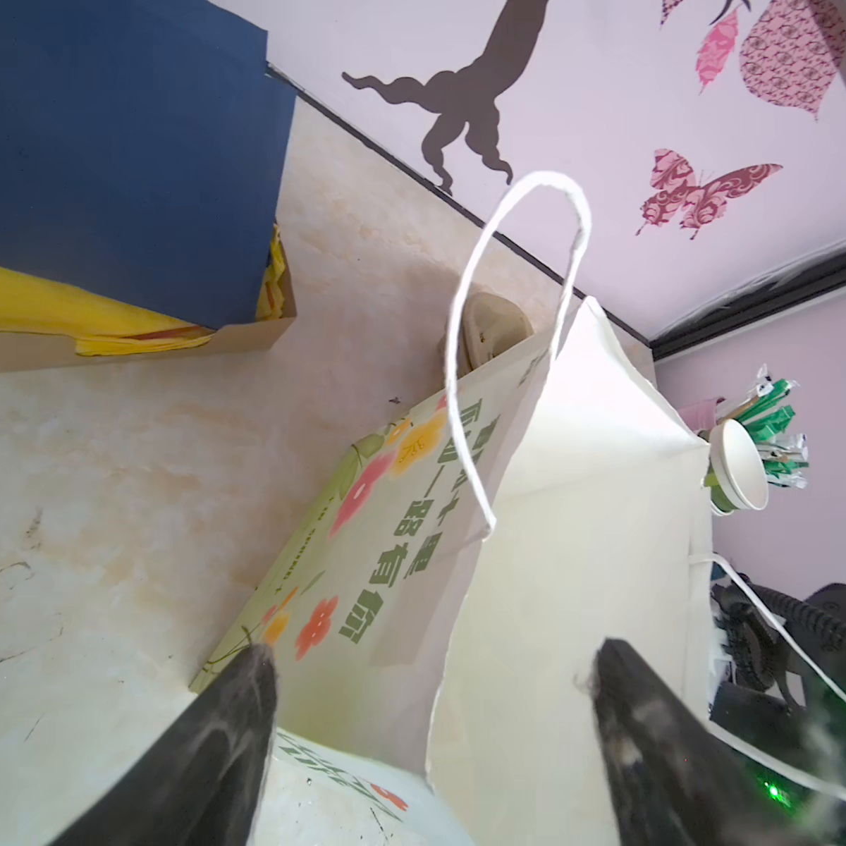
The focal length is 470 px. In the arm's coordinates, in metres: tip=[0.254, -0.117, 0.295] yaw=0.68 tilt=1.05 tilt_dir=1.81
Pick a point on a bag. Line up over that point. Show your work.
Bag: pixel (369, 609)
Going straight down, the gripper lands at: (156, 652)
Offset right in the picture ≈ 0.040 m
Offset up in the picture ≈ 0.016 m
Picture right, in the arm's axes = (cos(yaw), sin(yaw)) = (cos(0.68), sin(0.68)) = (0.778, 0.629)
Picture up, in the arm's axes = (-sin(yaw), cos(yaw)) = (-0.629, 0.778)
Move = offset right × picture right + offset up × picture up = 0.040 × (0.778, 0.629) + 0.016 × (-0.629, 0.778) = (0.021, 0.038) m
New position = tip + move = (0.254, -0.117) + (0.021, 0.038) = (0.275, -0.079) m
Distance to move = √(0.021² + 0.038²) = 0.043 m
Already lined up (within 0.02 m)? 0.043 ≥ 0.02, so no
